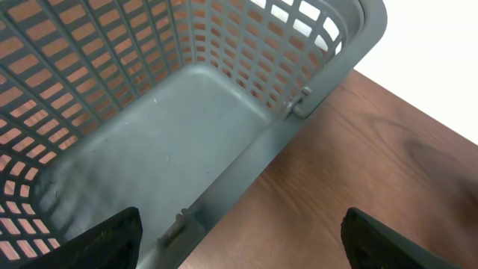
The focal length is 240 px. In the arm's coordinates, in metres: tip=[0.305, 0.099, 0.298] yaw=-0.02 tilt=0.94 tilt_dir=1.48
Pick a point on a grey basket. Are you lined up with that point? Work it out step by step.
Grey basket: pixel (225, 112)
Going straight down, the gripper lands at: (219, 250)
Offset right in the image: about -0.003 m
Offset up in the image: about 0.230 m
Image right, in the arm's axes = (cos(yaw), sin(yaw)) = (cos(-0.02), sin(-0.02)) = (1.000, -0.020)
Image up, in the arm's axes = (-sin(yaw), cos(yaw)) = (0.020, 1.000)
Move = offset right * image right + offset up * image up = -0.003 * (1.000, -0.020) + 0.230 * (0.020, 1.000) = (0.002, 0.230) m
Goal = tip + move = (0.305, 0.099) + (0.002, 0.230) = (0.307, 0.329) m
Length of the move = sqrt(0.002^2 + 0.230^2) = 0.230 m
Lined up (within 0.02 m)? 0.230 >= 0.02, so no
